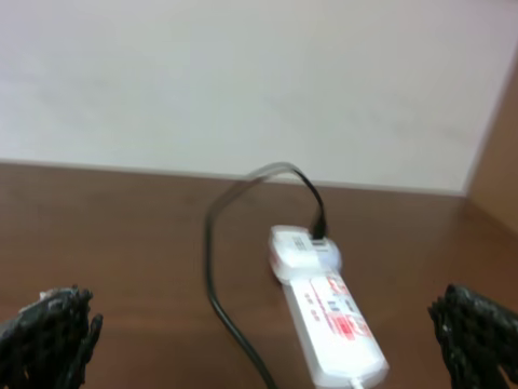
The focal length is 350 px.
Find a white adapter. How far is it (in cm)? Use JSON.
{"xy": [346, 361], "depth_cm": 28.2}
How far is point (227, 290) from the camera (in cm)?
36.9
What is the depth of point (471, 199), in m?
0.70
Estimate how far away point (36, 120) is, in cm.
54.5
